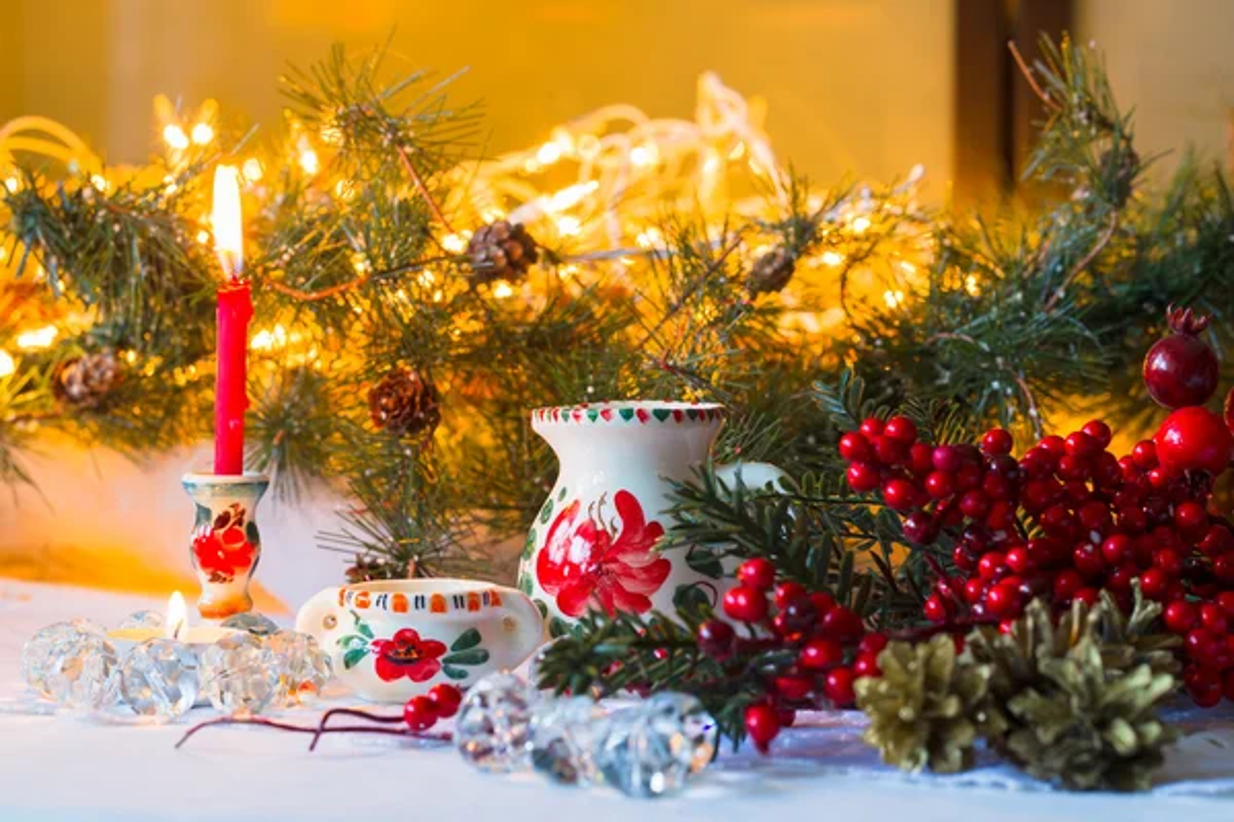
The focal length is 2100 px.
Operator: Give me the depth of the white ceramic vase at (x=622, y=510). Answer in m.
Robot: About 0.705 m.
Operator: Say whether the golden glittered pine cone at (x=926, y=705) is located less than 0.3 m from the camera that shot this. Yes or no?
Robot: No.
